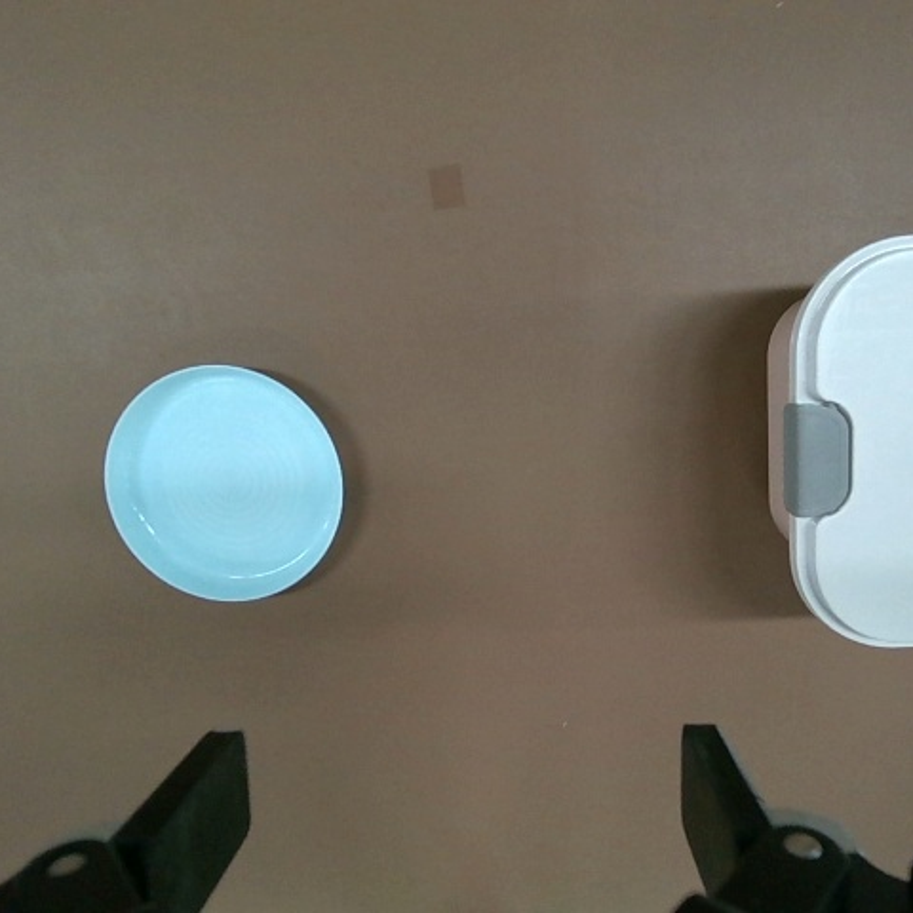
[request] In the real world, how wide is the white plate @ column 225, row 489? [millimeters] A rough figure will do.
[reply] Just about 186 mm.
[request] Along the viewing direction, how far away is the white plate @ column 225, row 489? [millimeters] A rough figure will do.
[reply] It's about 581 mm away.
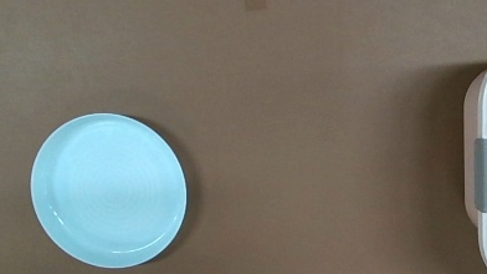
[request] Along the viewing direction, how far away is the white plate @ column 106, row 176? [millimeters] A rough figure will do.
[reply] It's about 577 mm away.
